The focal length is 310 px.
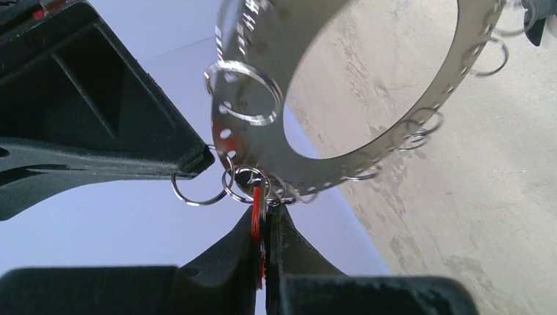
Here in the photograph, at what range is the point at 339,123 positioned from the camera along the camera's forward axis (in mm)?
593

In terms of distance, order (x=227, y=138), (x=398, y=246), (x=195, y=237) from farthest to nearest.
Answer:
(x=195, y=237)
(x=398, y=246)
(x=227, y=138)

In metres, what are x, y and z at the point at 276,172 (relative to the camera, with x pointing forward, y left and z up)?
(0.129, 0.001, -0.006)

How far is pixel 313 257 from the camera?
85 millimetres

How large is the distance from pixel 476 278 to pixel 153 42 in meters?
0.868

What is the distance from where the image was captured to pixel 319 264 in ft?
0.261

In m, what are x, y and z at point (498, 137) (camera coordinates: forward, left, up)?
(0.298, -0.215, 0.019)

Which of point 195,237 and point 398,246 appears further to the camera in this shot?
point 195,237

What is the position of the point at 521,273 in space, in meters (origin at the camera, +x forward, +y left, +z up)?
(0.345, -0.275, -0.131)

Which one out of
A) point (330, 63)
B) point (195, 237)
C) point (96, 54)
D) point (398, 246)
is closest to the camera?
point (96, 54)

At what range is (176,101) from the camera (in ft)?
2.743

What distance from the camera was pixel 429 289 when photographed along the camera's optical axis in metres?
0.032

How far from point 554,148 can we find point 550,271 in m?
0.142

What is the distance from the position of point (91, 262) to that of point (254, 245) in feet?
2.403

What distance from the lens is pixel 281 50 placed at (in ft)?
0.330

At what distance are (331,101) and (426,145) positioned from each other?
22.5cm

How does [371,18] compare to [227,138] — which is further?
[371,18]

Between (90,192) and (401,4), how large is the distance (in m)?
0.739

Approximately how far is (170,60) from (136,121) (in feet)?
2.757

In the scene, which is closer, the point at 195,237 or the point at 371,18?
the point at 371,18

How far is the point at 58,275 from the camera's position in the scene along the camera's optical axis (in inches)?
1.32

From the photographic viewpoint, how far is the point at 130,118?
0.398 feet

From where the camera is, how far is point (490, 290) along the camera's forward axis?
0.404 m
